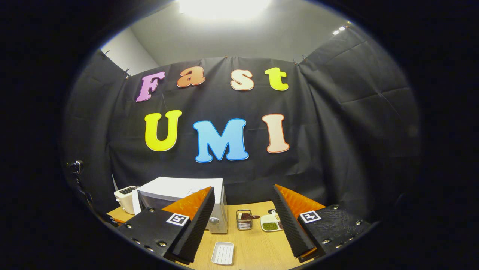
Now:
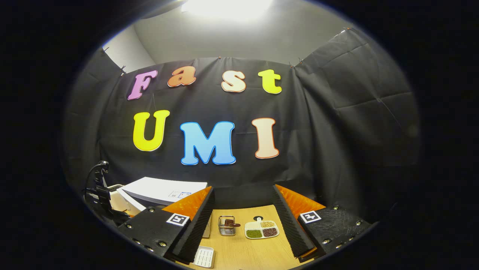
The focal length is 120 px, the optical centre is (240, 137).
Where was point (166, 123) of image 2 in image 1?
[179, 122]
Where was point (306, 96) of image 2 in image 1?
[312, 92]
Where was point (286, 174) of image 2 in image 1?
[297, 167]
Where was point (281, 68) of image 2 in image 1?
[287, 66]
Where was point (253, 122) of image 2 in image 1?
[264, 118]
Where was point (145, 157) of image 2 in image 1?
[158, 157]
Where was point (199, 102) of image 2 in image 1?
[210, 101]
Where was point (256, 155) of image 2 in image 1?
[268, 150]
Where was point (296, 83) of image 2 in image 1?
[302, 79]
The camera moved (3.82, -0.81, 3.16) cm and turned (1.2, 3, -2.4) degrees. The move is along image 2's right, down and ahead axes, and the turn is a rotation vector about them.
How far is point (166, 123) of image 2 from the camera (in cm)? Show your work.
Match in image 1: (179, 122)
Lens distortion: too large to triangulate
Depth ≈ 65.2 cm
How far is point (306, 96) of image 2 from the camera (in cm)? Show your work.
Match in image 1: (312, 92)
Lens distortion: too large to triangulate
Depth ≈ 80.4 cm
